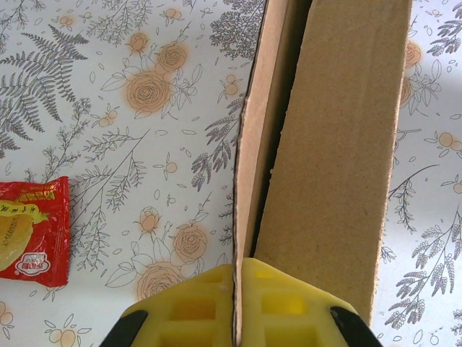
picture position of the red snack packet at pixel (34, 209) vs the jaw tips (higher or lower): higher
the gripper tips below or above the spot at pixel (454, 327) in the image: above
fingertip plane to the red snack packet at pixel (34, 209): 11.9 cm
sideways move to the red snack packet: 16.3 cm to the left
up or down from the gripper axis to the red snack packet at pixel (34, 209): down
